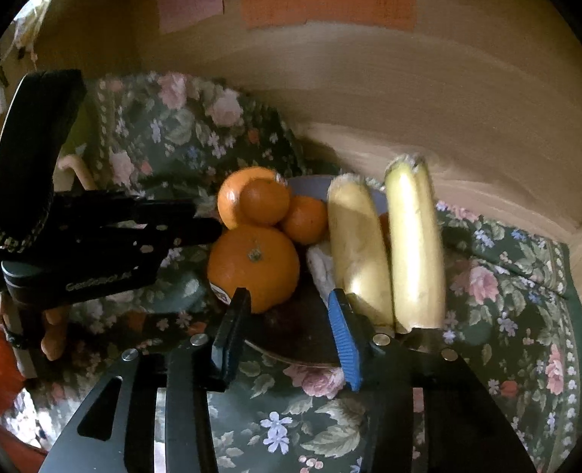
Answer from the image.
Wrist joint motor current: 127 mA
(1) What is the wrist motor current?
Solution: 127 mA
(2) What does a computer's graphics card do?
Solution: It produces the images that are shown on the screen.
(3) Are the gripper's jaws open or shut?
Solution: The gripper's jaws are open.
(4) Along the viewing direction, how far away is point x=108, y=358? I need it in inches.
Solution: 5.1 inches
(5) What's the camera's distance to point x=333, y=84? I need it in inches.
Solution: 9.1 inches
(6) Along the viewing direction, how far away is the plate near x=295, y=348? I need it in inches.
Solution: 5.6 inches
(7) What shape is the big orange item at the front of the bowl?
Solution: It is roughly round, like a ball.
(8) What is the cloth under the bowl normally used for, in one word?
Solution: Covering
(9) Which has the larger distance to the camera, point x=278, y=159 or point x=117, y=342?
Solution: Point x=278, y=159
